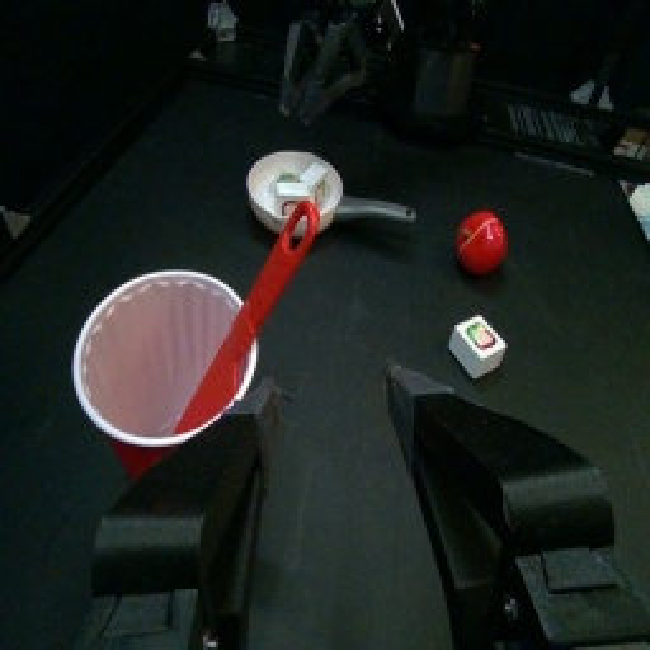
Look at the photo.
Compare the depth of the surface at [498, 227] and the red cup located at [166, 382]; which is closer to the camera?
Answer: red cup located at [166, 382]
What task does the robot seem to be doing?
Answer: It seems to be moving small white blocks into a toy pan, though the gripper is empty at this moment.
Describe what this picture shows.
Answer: An open black gripper reaches over a dark table that holds a cup with a red-handled utensil in it, a small pan with white blocks inside, a round red object and another white block.
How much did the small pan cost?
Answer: Can't tell from the photo.
